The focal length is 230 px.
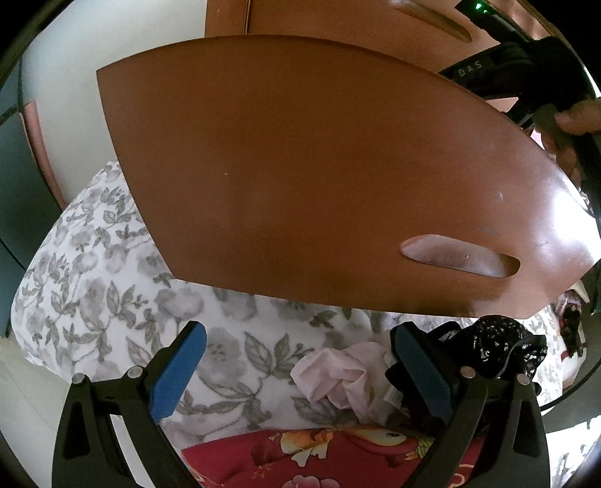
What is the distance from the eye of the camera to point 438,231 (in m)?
0.084

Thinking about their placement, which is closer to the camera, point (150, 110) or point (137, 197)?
point (150, 110)

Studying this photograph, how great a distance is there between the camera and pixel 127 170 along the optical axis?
0.236ft

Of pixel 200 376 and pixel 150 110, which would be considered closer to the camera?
pixel 150 110

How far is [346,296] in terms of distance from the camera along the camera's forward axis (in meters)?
0.136

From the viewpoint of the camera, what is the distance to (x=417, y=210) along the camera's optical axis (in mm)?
77

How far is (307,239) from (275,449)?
14.0 centimetres

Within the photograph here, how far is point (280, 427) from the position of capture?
17.9 centimetres

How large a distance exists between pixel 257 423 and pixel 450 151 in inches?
9.74

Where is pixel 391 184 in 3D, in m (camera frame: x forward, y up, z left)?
(0.070, 0.024, -0.031)

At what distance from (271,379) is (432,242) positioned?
19.7cm

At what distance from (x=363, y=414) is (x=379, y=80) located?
0.735 ft

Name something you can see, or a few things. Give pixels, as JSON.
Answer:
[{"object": "floral bedsheet", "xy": [94, 270]}]

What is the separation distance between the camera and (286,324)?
9.71 inches

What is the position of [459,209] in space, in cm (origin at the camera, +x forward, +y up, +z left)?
(7.3, 1.8, -6.2)

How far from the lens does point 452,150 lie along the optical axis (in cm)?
5.5

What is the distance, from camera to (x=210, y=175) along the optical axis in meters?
0.075

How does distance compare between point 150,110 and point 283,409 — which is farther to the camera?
point 283,409
